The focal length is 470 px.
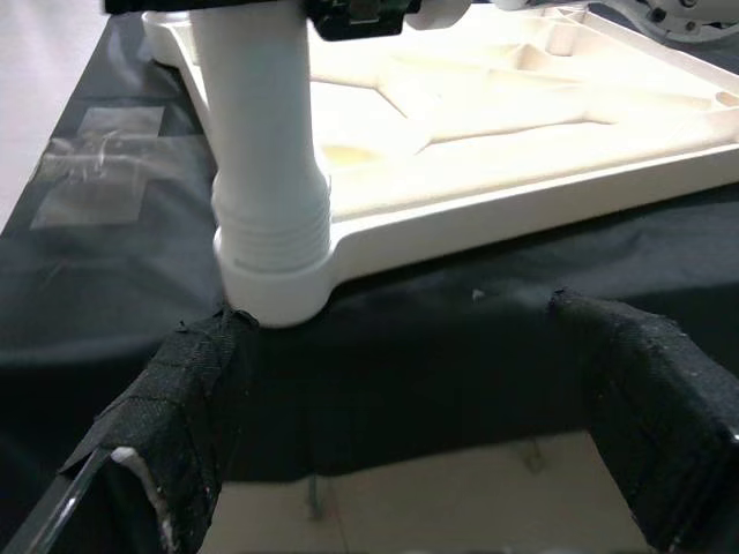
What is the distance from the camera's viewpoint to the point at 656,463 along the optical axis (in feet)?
0.230

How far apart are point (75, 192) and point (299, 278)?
13.4 cm

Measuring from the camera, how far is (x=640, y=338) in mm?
76

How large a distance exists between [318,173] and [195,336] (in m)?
0.094

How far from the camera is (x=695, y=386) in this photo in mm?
65

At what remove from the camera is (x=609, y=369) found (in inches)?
3.28

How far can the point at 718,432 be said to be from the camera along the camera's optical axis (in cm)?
6.2

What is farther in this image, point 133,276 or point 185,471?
point 133,276

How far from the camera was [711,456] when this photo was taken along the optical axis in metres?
0.061

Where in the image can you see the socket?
[275, 297]

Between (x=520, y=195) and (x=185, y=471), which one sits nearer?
(x=185, y=471)

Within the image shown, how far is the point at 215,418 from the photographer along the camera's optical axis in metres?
0.077

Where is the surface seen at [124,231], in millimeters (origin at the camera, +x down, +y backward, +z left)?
(-21, -213, 113)

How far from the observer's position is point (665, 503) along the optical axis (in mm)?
68

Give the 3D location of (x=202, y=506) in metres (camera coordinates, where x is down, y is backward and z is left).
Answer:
(0.036, -0.074, 0.027)

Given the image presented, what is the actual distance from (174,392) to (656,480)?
0.072 m

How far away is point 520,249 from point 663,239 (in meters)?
0.079

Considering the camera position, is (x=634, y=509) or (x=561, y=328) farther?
(x=561, y=328)
